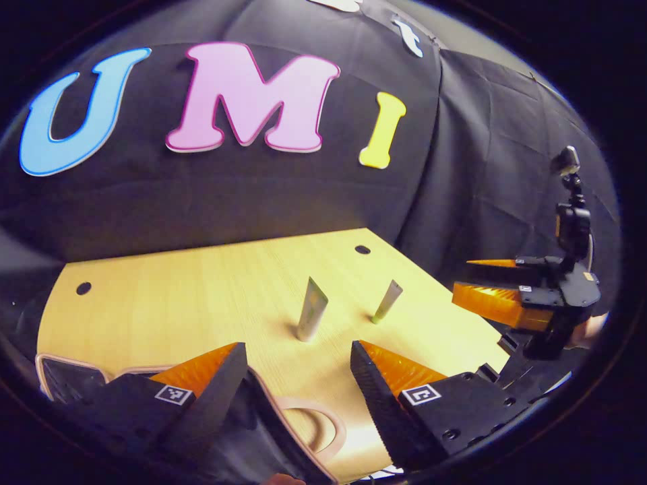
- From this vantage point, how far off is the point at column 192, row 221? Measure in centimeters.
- 43.8 cm
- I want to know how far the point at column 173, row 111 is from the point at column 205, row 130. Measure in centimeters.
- 9.0 cm
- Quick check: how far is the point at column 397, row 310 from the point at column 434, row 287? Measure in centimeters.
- 24.9 cm
